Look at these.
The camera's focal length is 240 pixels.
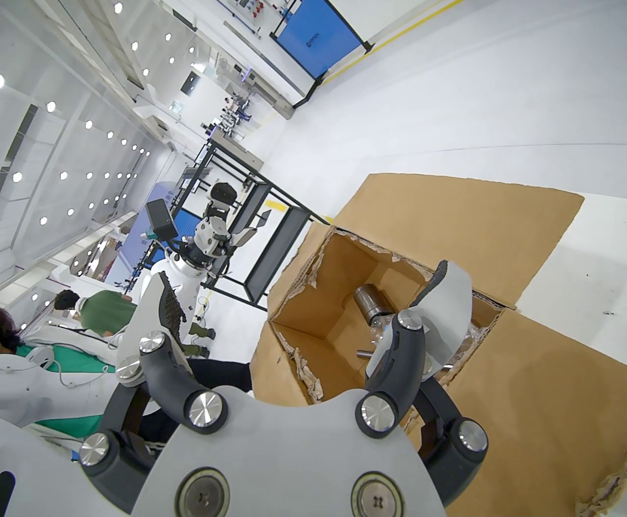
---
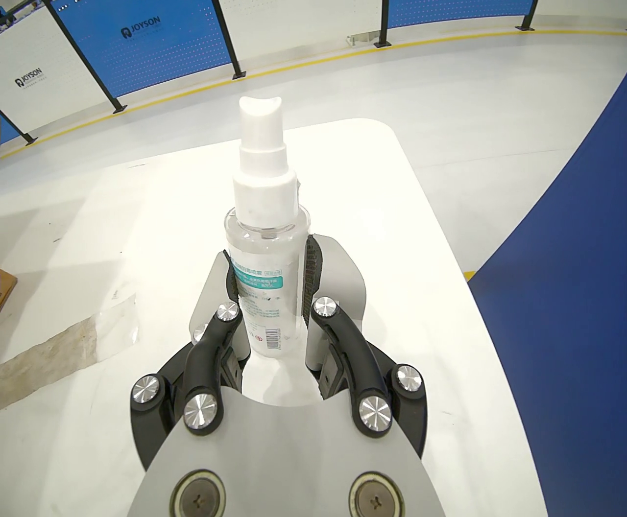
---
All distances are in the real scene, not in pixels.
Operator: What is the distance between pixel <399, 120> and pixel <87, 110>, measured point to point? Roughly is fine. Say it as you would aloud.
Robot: Three hundred twenty-five centimetres.
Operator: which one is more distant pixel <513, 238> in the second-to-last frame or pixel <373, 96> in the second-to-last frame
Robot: Pixel <373, 96> in the second-to-last frame.
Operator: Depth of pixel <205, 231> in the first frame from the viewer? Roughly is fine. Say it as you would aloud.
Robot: Forty-three centimetres.
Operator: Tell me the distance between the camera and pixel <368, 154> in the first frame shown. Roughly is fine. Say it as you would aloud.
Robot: One hundred ninety-five centimetres.
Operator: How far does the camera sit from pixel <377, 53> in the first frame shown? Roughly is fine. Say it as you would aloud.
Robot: Two hundred sixty-eight centimetres.
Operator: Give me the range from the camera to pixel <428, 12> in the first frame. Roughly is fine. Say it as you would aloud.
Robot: Two hundred twelve centimetres.
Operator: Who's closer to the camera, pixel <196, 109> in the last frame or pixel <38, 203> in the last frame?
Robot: Pixel <38, 203> in the last frame.
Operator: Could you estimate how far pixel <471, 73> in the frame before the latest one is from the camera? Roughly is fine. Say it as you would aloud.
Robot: One hundred thirty-eight centimetres.
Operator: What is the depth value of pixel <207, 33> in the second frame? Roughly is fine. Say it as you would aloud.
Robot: Two hundred one centimetres.
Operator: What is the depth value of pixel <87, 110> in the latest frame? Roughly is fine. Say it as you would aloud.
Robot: Two hundred forty-eight centimetres.
